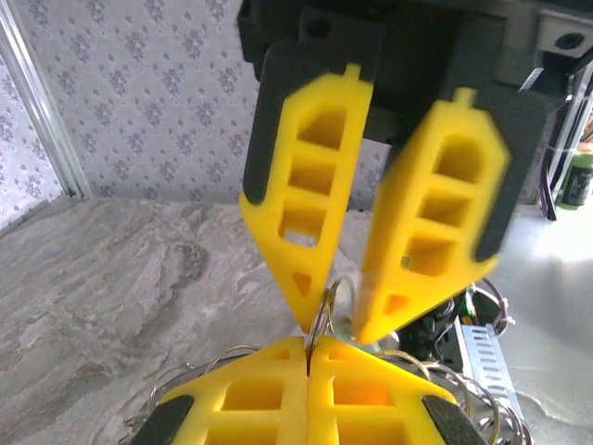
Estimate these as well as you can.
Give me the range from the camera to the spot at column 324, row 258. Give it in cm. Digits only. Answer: 8.9
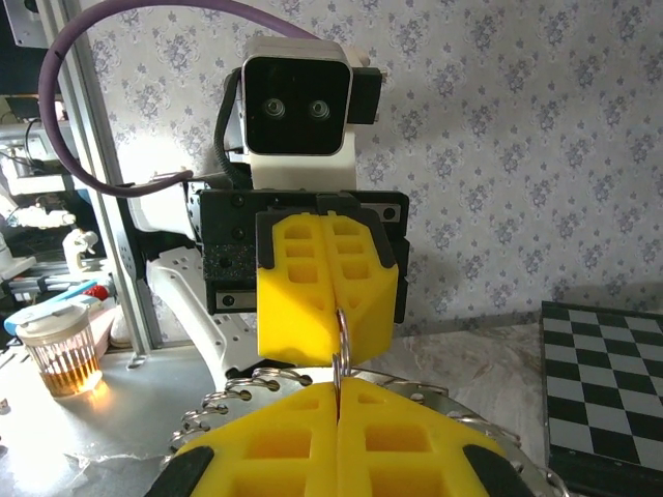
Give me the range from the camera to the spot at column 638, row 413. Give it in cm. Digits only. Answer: 45.8
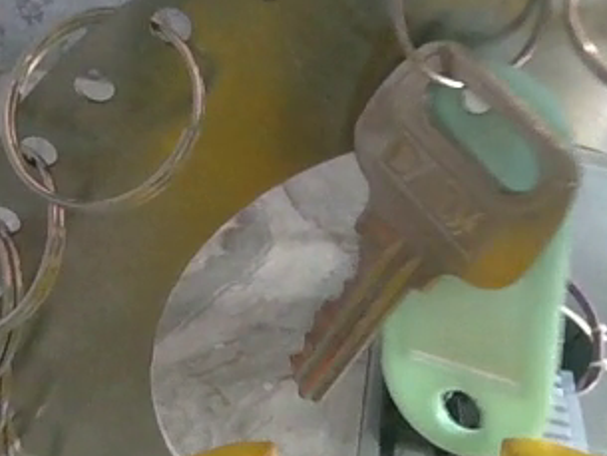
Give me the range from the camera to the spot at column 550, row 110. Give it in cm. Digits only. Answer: 9.1
